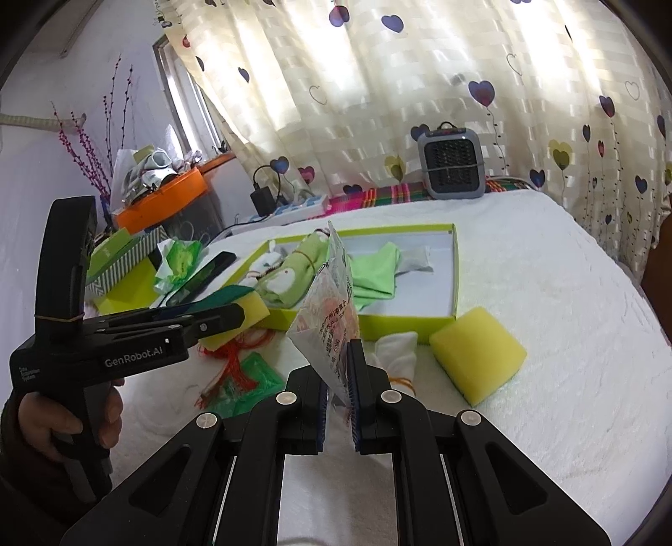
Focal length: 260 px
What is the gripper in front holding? It is holding a thin, crinkled whitish packet with reddish print between its jaws.
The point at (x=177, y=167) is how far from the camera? Measured from the camera, the point at (x=177, y=167) is 57.7 centimetres away.
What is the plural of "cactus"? The plural of "cactus" is "cacti" or "cactuses".
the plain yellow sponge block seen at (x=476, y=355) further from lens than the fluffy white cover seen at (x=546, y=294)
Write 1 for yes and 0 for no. 0
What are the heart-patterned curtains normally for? Covering a window
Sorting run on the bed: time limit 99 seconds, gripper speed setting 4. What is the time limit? 99 seconds
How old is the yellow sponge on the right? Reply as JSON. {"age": null, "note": "can't tell from the photo"}
